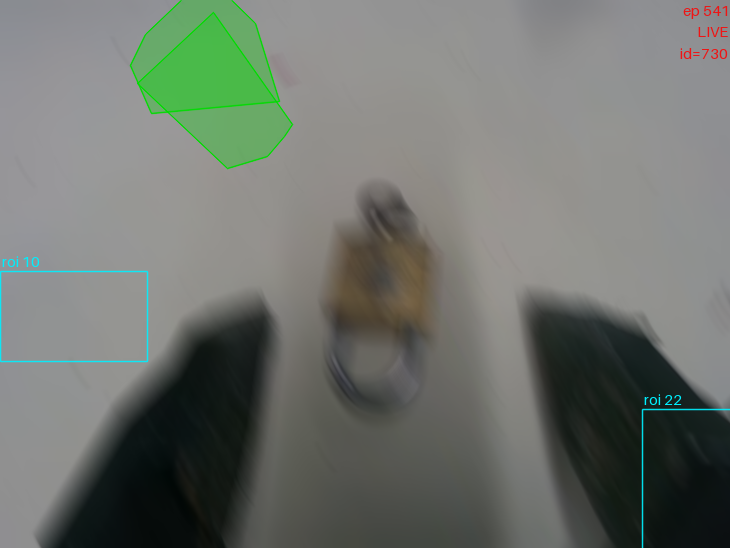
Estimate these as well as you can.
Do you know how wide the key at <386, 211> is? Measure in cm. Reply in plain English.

1.2 cm, roughly.

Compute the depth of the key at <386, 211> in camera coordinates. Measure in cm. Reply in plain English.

Approximately 11.8 cm.

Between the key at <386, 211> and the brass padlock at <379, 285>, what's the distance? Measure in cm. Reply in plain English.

Best guess: 2.6 cm.

